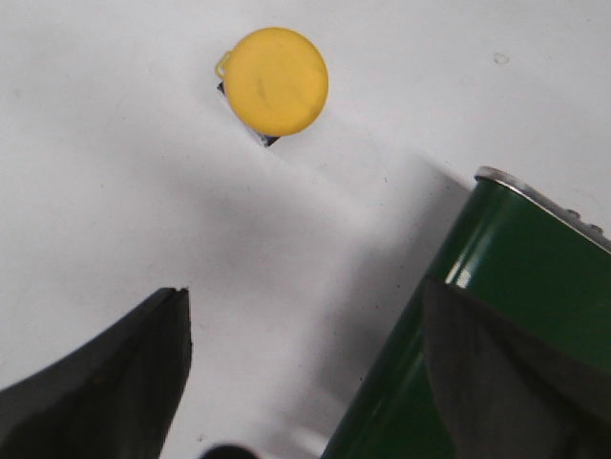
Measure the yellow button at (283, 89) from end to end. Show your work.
Real size ≈ 3.8 cm
Endpoints: (238, 43), (314, 120)
Size in pixels = √((314 − 238)² + (120 − 43)²) = 108 px
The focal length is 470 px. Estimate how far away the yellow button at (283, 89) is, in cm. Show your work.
Depth = focal length × real size ÷ size in pixels = 470 × 3.8 ÷ 108 = 16.5 cm
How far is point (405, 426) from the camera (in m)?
0.20
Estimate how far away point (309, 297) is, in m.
0.26
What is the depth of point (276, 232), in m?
0.25
